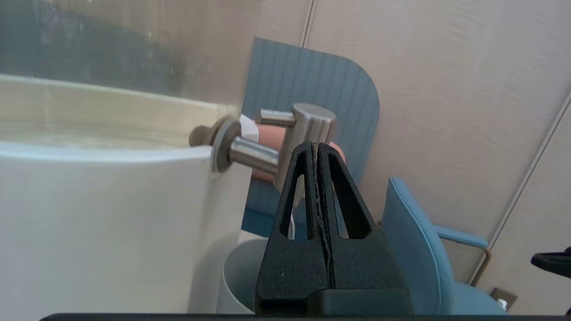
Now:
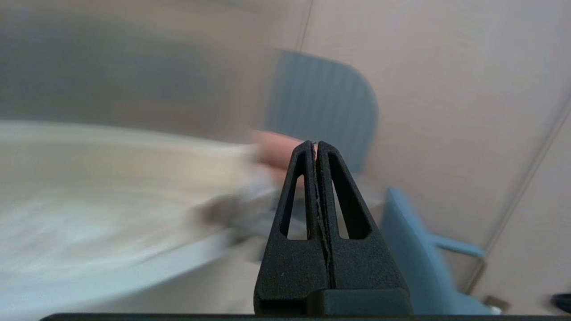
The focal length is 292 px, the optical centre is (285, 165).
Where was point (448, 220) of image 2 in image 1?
[451, 211]
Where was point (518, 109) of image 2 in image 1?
[519, 99]
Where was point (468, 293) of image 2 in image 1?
[473, 285]
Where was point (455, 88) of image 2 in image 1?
[456, 79]
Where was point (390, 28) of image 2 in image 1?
[391, 22]
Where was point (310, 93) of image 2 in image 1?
[313, 87]
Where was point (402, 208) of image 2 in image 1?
[403, 195]
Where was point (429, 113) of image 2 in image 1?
[430, 104]
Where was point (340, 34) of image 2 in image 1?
[342, 29]
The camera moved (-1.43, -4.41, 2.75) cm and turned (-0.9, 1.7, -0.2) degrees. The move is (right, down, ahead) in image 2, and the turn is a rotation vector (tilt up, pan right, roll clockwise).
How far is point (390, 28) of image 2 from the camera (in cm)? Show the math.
In image 1: (391, 22)
Lens distortion: small
Corrected for the turn = (391, 22) rotated by (0.9, -1.7, 0.2) degrees = (383, 18)
Disparity in y = 18 - 28 = -10 px
Pixels from centre = 18 - 165 = -147 px
Depth = (focal length · move down - pixels from centre · move ahead) / disparity = (292 · (-4.41) - (-147) · 2.75) / (-10) = (-1287.72 - (-404.25)) / (-10) = -883.47 / (-10) = 88.3 cm
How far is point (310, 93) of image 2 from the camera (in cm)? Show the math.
In image 1: (313, 87)
Lens distortion: small
Corrected for the turn = (313, 87) rotated by (0.9, -1.7, 0.2) degrees = (305, 82)
Disparity in y = 82 - 93 = -11 px
Pixels from centre = 82 - 165 = -83 px
Depth = (focal length · move down - pixels from centre · move ahead) / disparity = (292 · (-4.41) - (-83) · 2.75) / (-11) = (-1287.72 - (-228.25)) / (-11) = -1059.47 / (-11) = 96.3 cm
